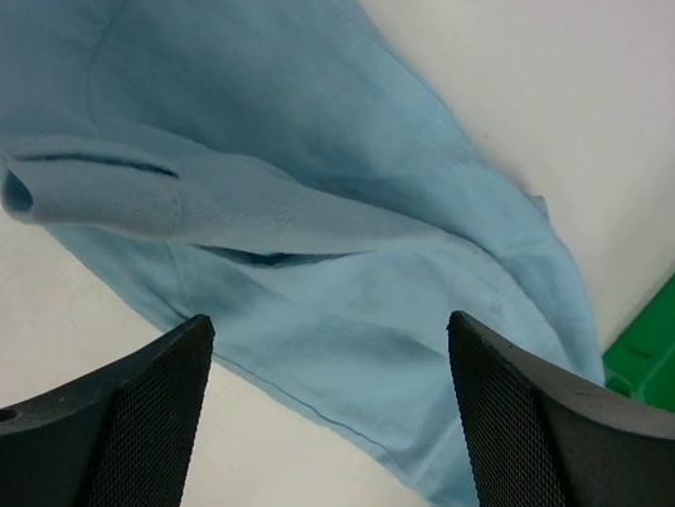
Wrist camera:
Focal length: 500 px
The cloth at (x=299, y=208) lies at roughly 21 cm from the camera.
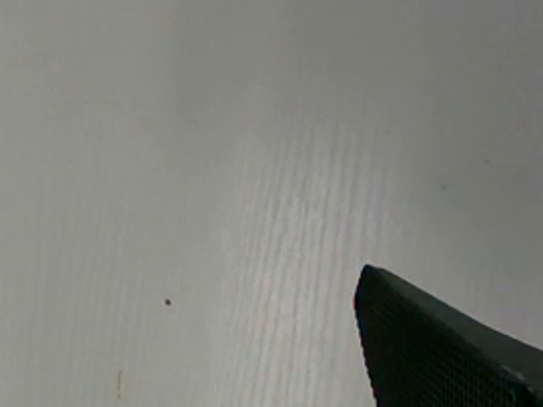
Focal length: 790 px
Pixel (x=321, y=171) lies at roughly 29 cm from the camera.
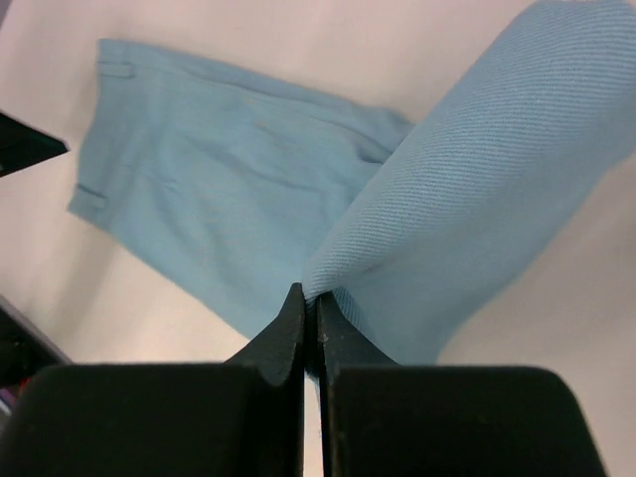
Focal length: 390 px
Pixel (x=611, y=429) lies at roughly 33 cm from the camera.
